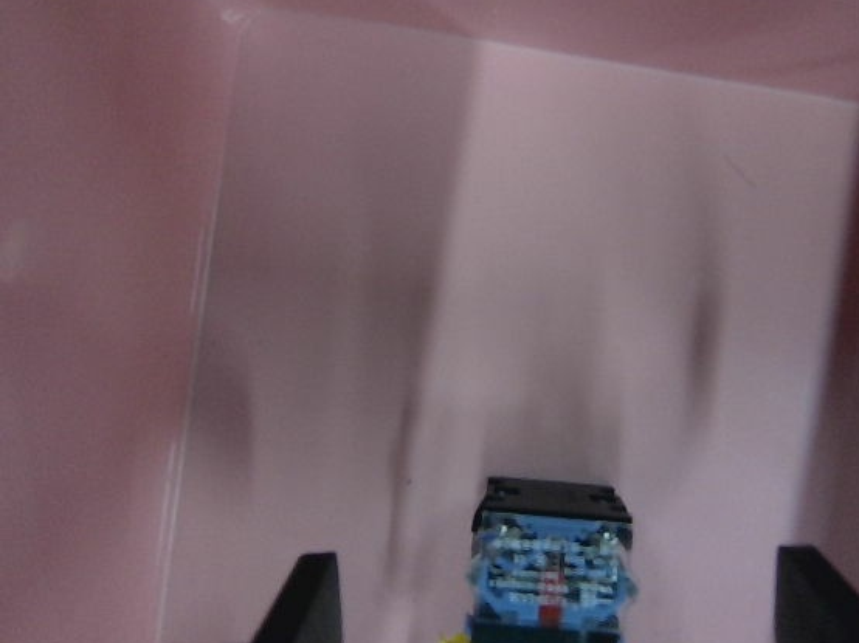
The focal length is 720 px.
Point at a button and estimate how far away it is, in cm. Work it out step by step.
Location: (551, 575)
Edge pixels: (469, 577), (630, 577)
Size in the image = 630 - 469 = 161 px
Actual size ≈ 3.5 cm
Distance = focal length × actual size / size in the image = 720 × 3.5 / 161 = 15.7 cm
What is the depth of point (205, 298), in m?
0.179
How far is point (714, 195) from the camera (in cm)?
17.9
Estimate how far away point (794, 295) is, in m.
0.180
